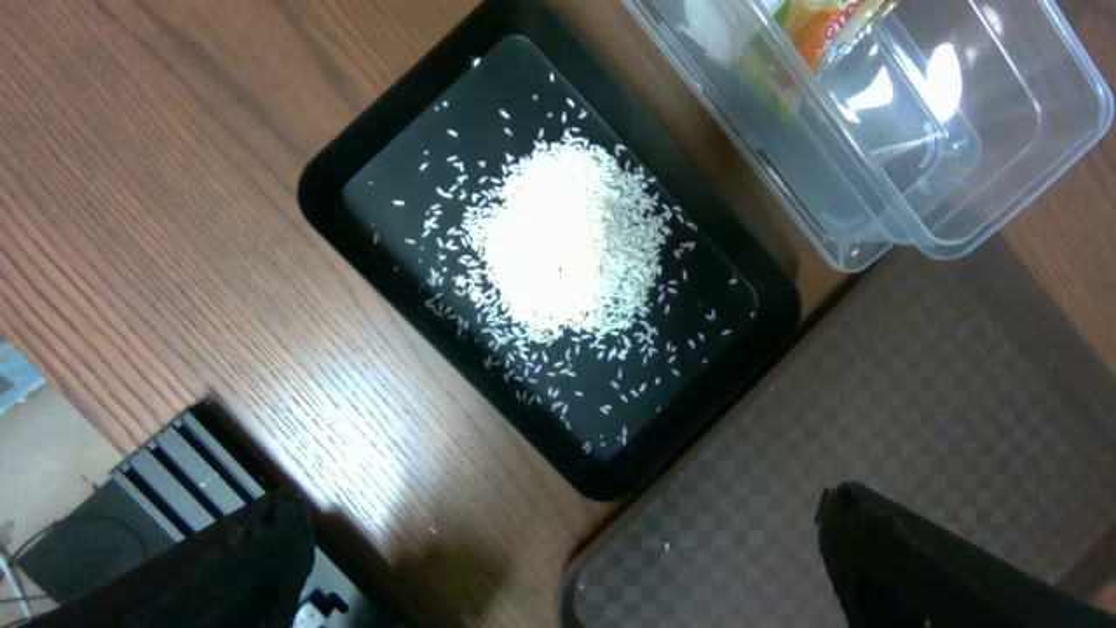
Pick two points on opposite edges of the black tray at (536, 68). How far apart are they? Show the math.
Actual size ≈ 30.2 cm
Opposite edges: (398, 82), (715, 418)
Size in pixels = √((715 − 398)² + (418 − 82)²) = 462 px
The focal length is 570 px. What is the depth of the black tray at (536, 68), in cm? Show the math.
Distance = focal length × actual size / size in pixels = 570 × 30.2 / 462 = 37.3 cm
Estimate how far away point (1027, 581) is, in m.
0.061
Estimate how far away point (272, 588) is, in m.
0.084
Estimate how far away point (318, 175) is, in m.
0.355
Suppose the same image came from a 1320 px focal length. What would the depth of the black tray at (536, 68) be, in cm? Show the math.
Distance = focal length × actual size / size in pixels = 1320 × 30.2 / 462 = 86.3 cm
